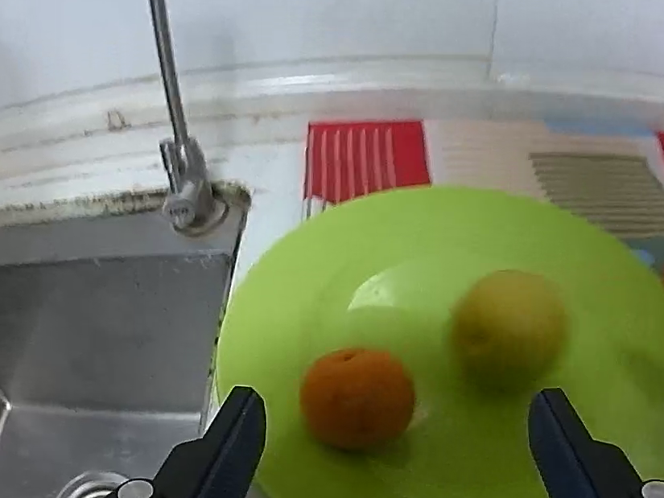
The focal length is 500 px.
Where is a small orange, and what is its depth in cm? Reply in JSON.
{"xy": [356, 397], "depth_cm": 16.3}
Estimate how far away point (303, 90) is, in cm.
35.5
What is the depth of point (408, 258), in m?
0.26
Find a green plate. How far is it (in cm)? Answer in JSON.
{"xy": [628, 407], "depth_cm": 19.3}
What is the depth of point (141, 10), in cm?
30.2
